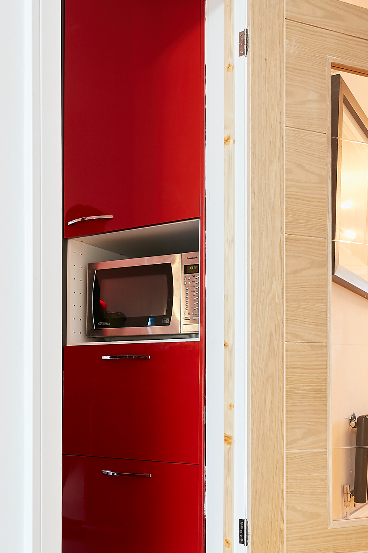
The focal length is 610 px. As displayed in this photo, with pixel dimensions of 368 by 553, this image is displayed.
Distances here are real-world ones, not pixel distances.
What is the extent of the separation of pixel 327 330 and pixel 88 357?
35.1 inches

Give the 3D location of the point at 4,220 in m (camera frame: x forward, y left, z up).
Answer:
(1.05, 0.28, 0.08)

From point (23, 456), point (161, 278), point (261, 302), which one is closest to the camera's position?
point (23, 456)

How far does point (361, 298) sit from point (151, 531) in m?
1.04

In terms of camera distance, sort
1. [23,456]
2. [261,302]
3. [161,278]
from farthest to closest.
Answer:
[161,278] > [261,302] > [23,456]

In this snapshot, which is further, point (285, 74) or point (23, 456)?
point (285, 74)

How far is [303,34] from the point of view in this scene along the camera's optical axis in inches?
79.4

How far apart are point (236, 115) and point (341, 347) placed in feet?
2.53

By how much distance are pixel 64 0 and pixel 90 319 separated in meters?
1.24

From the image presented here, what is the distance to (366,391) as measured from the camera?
187cm

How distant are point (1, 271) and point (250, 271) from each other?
0.92m

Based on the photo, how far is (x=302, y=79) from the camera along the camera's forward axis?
1988 mm

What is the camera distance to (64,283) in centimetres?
235

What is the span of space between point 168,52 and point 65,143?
0.52 meters

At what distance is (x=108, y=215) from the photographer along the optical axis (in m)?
2.28

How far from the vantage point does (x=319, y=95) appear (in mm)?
2000

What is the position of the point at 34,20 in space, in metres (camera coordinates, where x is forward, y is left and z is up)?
(1.15, 0.24, 0.40)

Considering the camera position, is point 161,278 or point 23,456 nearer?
point 23,456

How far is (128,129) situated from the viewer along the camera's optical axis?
230 cm

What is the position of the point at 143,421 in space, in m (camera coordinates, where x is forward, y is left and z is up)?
(2.04, 0.14, -0.50)

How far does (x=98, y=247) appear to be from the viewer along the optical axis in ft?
7.93

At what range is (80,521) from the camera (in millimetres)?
2144
